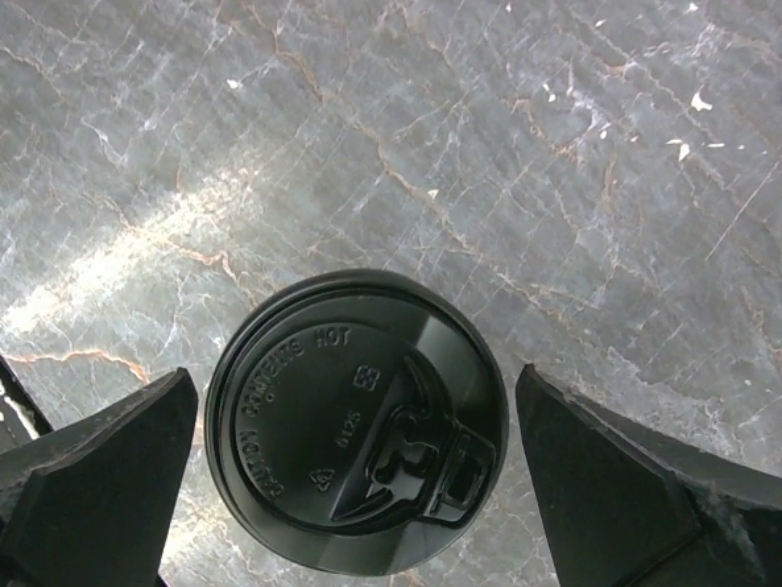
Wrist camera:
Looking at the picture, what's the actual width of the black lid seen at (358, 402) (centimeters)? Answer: around 8.2cm
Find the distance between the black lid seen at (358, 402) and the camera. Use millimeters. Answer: around 152mm
